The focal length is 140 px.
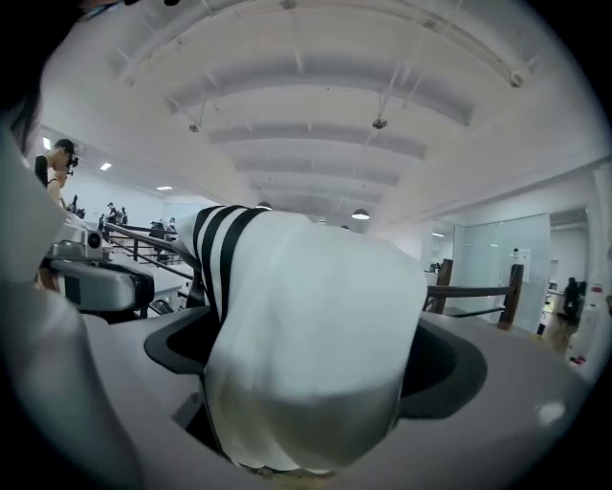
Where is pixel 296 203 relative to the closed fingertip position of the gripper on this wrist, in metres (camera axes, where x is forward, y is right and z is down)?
(6.070, -0.319, -1.619)

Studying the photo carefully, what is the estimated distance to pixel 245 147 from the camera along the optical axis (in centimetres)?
346.7

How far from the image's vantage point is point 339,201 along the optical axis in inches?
216.95

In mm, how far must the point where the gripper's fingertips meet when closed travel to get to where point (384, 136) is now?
3583

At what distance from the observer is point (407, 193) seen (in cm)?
341.1

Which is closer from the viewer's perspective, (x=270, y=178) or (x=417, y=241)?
(x=417, y=241)

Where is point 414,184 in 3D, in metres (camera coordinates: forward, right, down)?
(3.086, 2.837, -1.424)

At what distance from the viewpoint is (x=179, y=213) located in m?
4.99

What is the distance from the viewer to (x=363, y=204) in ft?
17.71

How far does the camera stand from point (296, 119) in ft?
8.06

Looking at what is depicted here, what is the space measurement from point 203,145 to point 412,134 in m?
5.02

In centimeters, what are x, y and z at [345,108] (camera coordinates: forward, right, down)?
(201.1, 73.4, -232.7)

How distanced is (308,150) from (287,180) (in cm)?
156.7

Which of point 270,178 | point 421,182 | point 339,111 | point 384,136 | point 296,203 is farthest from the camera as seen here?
point 296,203

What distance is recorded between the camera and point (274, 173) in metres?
4.49

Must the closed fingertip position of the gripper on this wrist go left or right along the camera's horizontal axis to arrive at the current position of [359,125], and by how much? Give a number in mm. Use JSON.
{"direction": "right", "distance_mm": 1095}

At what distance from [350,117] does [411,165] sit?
2096mm

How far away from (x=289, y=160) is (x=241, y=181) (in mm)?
2121

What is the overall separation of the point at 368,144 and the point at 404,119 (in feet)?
3.38

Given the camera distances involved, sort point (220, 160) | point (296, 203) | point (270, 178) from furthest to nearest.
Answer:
point (296, 203), point (270, 178), point (220, 160)

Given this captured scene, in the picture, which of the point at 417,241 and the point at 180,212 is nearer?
the point at 417,241

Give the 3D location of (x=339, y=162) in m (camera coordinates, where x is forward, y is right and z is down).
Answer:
(3.660, 0.976, -2.124)

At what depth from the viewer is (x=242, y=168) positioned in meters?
4.57

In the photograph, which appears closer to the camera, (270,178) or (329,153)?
(329,153)

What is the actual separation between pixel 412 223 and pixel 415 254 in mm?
794

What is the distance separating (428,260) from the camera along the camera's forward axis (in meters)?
2.83
